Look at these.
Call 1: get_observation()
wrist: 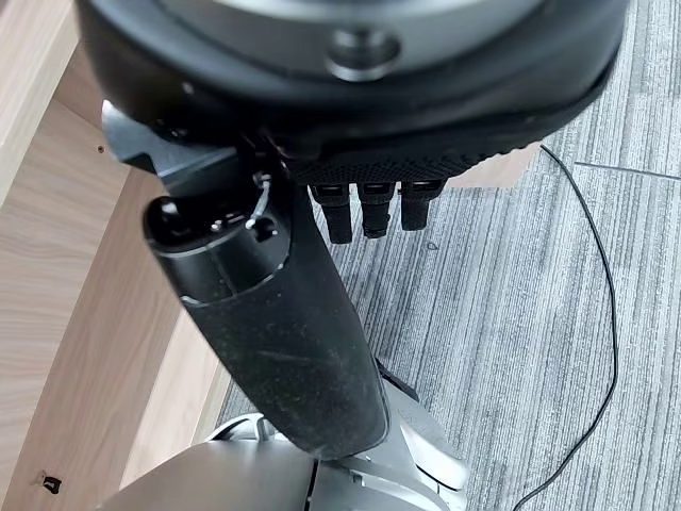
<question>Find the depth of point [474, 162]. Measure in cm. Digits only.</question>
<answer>7.0</answer>
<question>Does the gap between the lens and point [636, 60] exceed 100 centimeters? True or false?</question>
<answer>False</answer>
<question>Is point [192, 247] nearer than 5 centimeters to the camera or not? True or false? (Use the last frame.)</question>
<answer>False</answer>
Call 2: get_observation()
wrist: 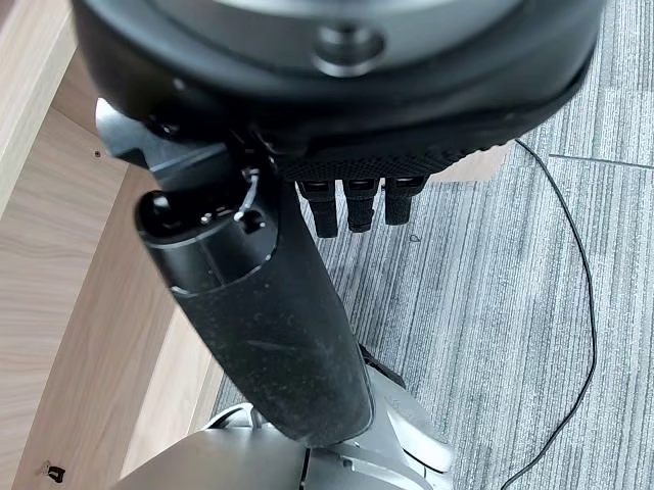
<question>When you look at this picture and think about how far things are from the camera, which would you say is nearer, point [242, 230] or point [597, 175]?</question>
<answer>point [242, 230]</answer>
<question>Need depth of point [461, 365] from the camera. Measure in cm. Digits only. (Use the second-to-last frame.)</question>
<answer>53.6</answer>
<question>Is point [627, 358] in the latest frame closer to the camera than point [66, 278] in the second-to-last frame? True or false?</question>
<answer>True</answer>
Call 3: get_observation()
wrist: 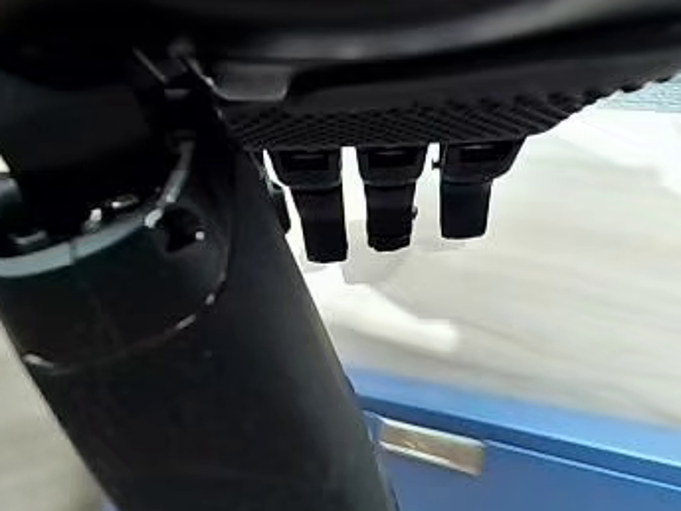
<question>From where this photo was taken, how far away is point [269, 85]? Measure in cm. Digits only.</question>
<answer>6.1</answer>
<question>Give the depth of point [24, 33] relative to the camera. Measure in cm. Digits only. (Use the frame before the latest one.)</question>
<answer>25.7</answer>
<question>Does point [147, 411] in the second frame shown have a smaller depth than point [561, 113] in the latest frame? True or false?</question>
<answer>False</answer>
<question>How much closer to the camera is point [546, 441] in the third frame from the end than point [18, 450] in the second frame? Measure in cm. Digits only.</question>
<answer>7.4</answer>
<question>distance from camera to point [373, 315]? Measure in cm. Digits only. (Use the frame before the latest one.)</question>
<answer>57.5</answer>
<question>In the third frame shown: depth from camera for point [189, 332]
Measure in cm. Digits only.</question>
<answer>6.2</answer>
